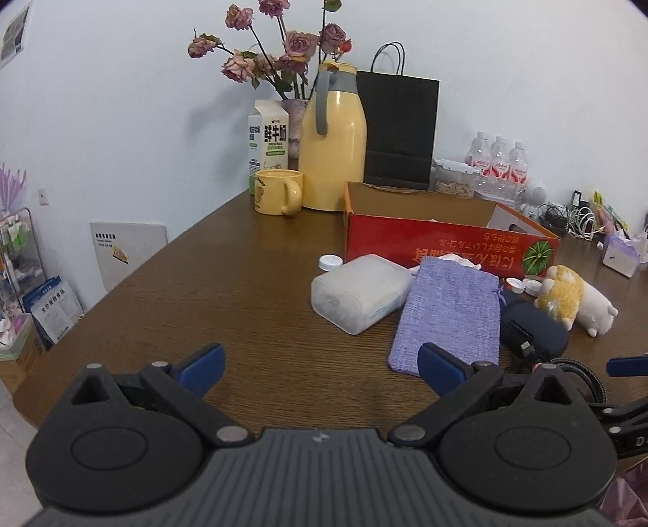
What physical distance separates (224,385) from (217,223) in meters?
0.38

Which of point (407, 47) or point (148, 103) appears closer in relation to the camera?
point (407, 47)

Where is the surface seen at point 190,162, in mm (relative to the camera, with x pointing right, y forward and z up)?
(-418, 854, 344)

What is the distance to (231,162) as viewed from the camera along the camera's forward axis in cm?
84.6

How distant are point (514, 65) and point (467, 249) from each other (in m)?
0.72

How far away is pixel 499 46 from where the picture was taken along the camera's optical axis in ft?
1.90

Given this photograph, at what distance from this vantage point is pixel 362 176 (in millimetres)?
624

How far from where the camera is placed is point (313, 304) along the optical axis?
29.2cm

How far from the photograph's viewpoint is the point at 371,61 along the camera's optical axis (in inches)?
26.31

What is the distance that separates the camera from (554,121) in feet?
2.11

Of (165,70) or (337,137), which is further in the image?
(165,70)

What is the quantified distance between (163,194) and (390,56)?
83.4cm

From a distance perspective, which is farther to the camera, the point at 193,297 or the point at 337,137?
the point at 337,137

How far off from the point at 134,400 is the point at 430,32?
0.95 metres

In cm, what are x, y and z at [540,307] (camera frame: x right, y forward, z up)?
(24.9, 27.7, -4.1)

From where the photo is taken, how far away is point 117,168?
2.876 ft

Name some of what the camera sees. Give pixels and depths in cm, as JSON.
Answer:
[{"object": "yellow thermos jug", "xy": [332, 158], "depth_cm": 56.5}, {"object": "red cardboard box", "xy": [450, 247], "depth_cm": 36.5}]

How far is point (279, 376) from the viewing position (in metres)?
0.22
